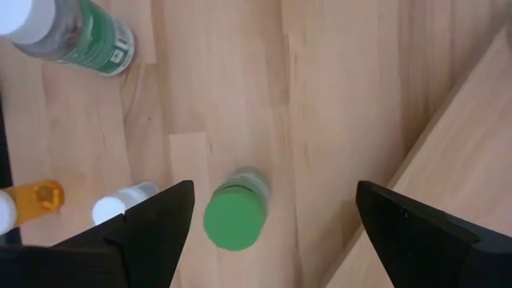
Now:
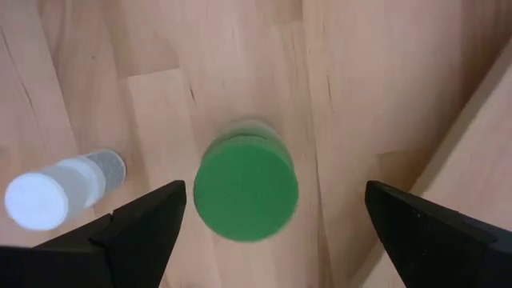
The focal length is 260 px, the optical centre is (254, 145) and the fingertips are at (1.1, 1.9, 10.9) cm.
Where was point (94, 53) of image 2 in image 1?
[150, 116]
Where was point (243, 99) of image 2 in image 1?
[245, 154]
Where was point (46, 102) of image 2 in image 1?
[115, 146]
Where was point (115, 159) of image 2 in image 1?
[154, 189]
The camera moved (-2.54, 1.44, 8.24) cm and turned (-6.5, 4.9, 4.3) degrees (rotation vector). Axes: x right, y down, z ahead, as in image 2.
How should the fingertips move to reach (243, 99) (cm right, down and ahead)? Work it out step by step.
In image 1: (245, 154)
Lens distortion: small
With the camera's turn undone = (245, 154) rotated by (6.5, -4.9, -4.3) degrees = (222, 126)
Disparity in y = 126 - 99 = 27 px
Pixels from centre = 126 - 145 = -19 px
Depth = (focal length * move down - pixels from centre * move ahead) / disparity = (260 * 1.44 - (-19) * 8.24) / 27 = (374.4 - (-156.56)) / 27 = 530.96 / 27 = 19.7 cm
Right of the camera = (x - centre x) * depth / focal length = (243 - 254) * 19.7 / 260 = -0.8 cm
Down from the camera = (y - centre y) * depth / focal length = (99 - 145) * 19.7 / 260 = -3.5 cm
Offset = (right, down, depth) - fingertips = (-0.8, -3.5, 19.7) - (1.1, 1.9, 10.9) = (-1.9, -5.4, 8.8) cm
Would the fingertips close on that exact spot? no
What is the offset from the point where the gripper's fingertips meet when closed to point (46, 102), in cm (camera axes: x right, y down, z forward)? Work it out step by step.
In image 1: (115, 146)
Lens distortion: small
With the camera's turn undone = (115, 146) rotated by (6.5, -4.9, -4.3) degrees = (84, 128)
Disparity in x = 84 - 46 = 38 px
Pixels from centre = 84 - 254 = -170 px
Depth = (focal length * move right - pixels from centre * move ahead) / disparity = (260 * (-2.54) - (-170) * 8.24) / 38 = (-660.4 - (-1400.8)) / 38 = 740.4 / 38 = 19.5 cm
Right of the camera ≈ -15.8 cm
Down from the camera ≈ -3.3 cm
Offset = (right, down, depth) - fingertips = (-15.8, -3.3, 19.5) - (1.1, 1.9, 10.9) = (-16.9, -5.2, 8.6) cm
Would the fingertips close on that exact spot? no
